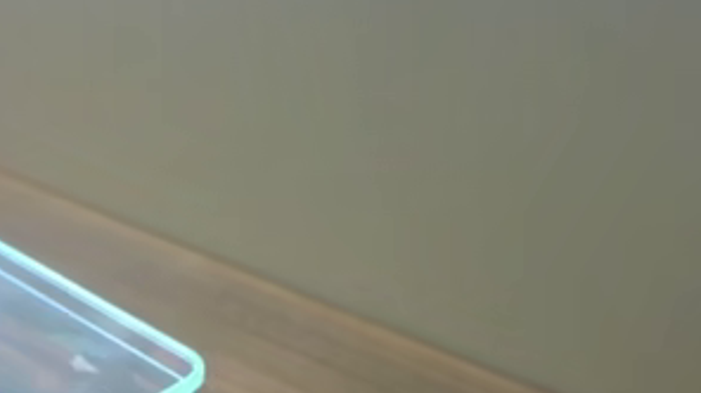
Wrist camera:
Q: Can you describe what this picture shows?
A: A blurry view of a brown, wood-like surface in front of a plain greyish-beige wall, with part of a flat object with a bright, rounded edge in the lower left corner.
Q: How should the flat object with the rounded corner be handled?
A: Gently, holding it by its edges.
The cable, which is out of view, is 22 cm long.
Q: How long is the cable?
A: 22 cm
Q: Check whether the distance from the camera to the plain beige wall @ x=562, y=58 exceeds 0.9 metres.
A: Nope.
Q: Tell me the distance between the camera and the surface at x=136, y=60.
A: 0.706 metres.
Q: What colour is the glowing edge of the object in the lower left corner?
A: The glowing edge is a light turquoise colour.
Q: Kindly provide the distance between the surface at x=465, y=185 and the plain beige wall @ x=562, y=58.
A: 0.123 metres.
